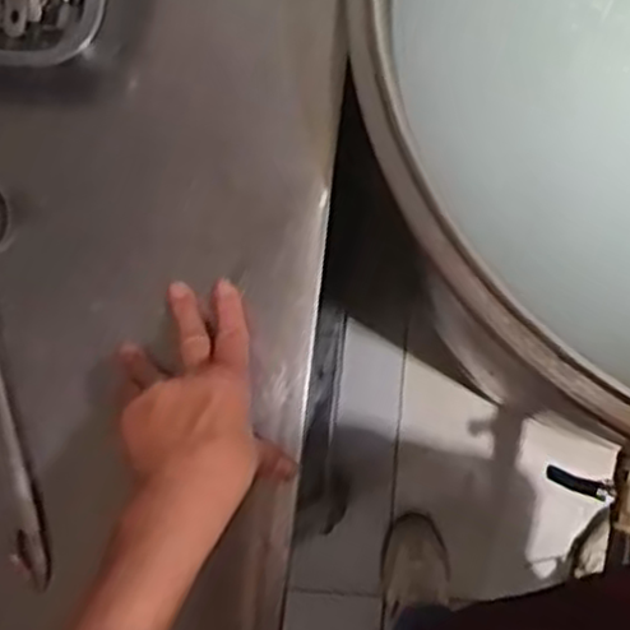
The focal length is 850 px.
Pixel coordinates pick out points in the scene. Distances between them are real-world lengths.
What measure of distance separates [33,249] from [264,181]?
158 mm

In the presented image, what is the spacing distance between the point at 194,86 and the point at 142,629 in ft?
1.189

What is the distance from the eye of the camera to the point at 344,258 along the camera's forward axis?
42.61 inches

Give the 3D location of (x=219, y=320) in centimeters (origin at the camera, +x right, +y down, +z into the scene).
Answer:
(-5.7, 0.1, 57.2)

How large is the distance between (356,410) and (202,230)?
72.7cm

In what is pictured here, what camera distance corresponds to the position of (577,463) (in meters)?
1.216

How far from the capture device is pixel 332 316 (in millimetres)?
1143

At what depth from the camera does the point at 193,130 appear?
0.620m

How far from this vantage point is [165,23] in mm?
643

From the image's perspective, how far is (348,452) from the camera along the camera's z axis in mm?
1281

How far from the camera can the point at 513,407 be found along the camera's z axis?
125.0cm

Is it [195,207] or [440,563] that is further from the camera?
[440,563]

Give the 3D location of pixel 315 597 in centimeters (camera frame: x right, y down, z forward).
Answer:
(1.1, 37.4, 125.2)

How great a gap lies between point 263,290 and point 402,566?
74.6 cm

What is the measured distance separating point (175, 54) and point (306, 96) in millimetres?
108

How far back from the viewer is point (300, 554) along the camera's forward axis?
124.7 cm

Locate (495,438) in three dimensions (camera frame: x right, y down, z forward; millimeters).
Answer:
(266, 176, 1258)

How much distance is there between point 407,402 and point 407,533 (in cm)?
17.9

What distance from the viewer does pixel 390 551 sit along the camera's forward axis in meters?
1.257

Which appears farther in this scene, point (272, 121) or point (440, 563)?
point (440, 563)
